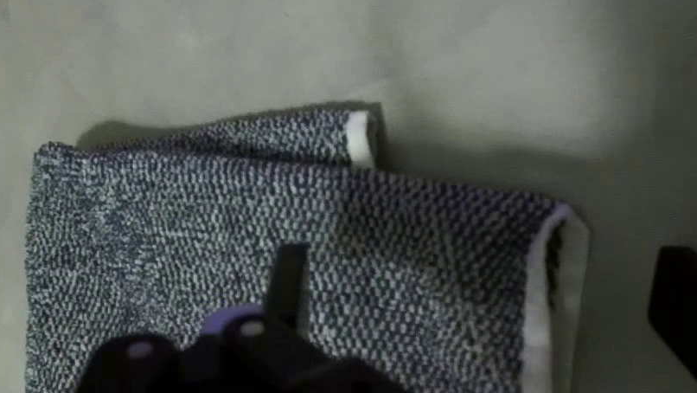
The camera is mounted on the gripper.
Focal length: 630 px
### distance camera the surface at column 196, row 187
[a] 887 mm
[b] 1737 mm
[c] 453 mm
[d] 231 mm
[d] 231 mm

### For this image, determine the depth of the surface at column 99, row 318.
[a] 372 mm
[b] 264 mm
[b] 264 mm

### camera to the surface at column 13, row 195 distance pls
[a] 357 mm
[b] 166 mm
[a] 357 mm

### Which object lies further away from the lens, the surface at column 41, row 381 or the surface at column 197, row 375?
[a] the surface at column 197, row 375
[b] the surface at column 41, row 381
[b] the surface at column 41, row 381

